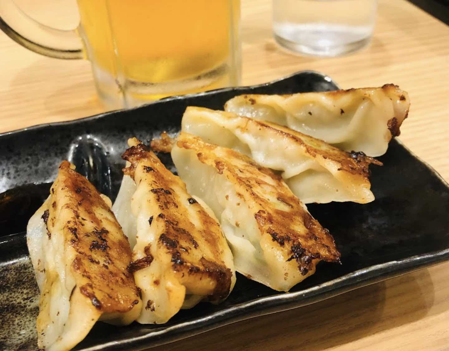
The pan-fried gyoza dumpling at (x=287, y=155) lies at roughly twenty-eight centimetres from the camera.
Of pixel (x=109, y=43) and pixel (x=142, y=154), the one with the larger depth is pixel (x=109, y=43).
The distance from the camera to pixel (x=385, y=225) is twenty-seven centimetres.
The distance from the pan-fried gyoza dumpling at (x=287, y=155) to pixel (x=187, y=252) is seven centimetres.
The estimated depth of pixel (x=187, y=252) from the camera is twenty-three centimetres.
